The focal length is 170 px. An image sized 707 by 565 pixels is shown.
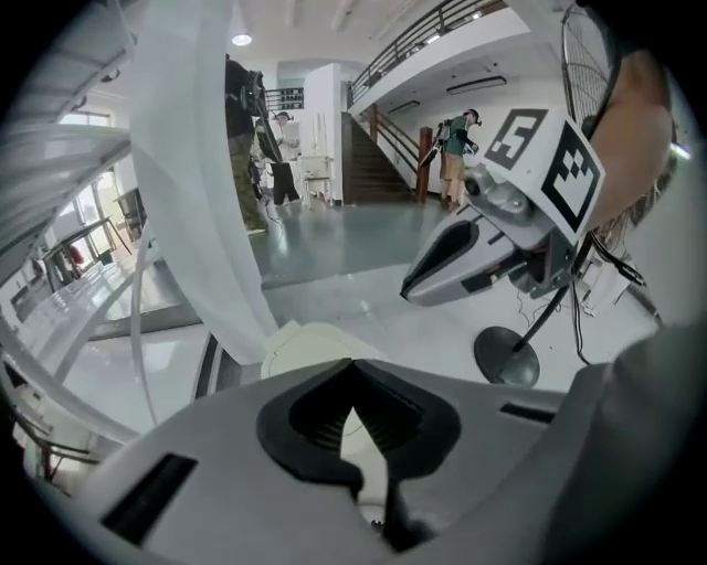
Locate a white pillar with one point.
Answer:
[200, 178]

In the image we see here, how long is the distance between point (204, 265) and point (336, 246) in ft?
2.519

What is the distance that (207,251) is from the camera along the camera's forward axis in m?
0.383

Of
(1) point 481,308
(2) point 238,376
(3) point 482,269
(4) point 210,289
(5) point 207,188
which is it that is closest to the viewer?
(3) point 482,269

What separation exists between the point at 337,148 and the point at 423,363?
2.565 m

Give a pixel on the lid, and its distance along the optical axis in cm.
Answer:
(304, 348), 34.5 cm

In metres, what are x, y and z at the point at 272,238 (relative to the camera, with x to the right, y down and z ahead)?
(-0.632, -0.323, 1.263)

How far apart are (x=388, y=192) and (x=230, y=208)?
9.137 ft

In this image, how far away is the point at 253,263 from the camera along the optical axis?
0.663 m

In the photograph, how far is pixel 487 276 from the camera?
0.337 feet

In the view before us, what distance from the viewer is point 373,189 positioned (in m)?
2.672

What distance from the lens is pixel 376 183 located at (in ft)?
9.062

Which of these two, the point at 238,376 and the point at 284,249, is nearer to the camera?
the point at 238,376

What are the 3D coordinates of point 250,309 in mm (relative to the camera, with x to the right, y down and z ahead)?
(-354, 110, 535)

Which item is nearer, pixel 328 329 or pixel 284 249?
pixel 328 329

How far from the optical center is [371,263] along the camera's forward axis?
87.5 centimetres

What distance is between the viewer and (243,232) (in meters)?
0.581

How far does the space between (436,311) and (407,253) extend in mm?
401

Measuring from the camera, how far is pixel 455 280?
0.382 ft
